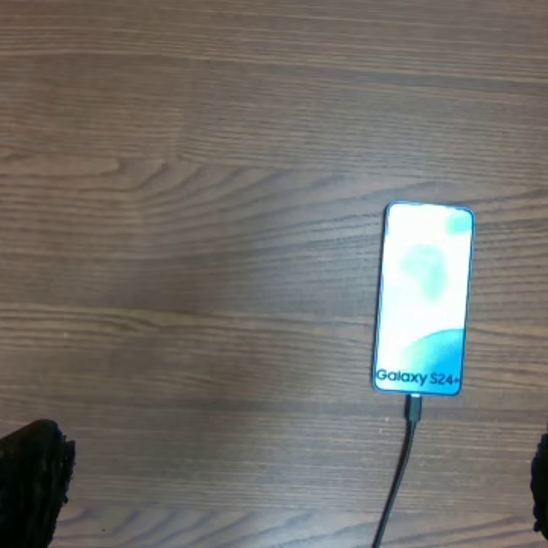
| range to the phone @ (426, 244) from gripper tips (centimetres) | 34 |
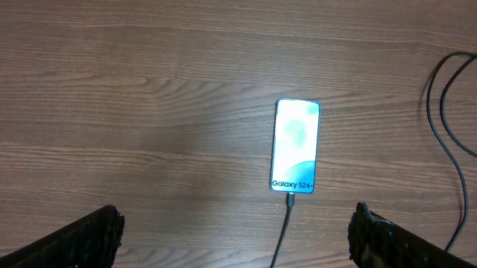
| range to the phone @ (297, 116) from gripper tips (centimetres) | 34 |
